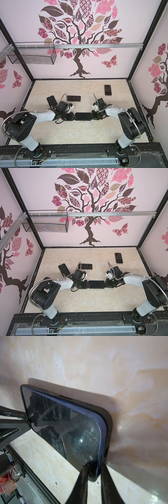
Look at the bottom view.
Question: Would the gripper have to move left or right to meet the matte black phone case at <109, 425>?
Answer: right

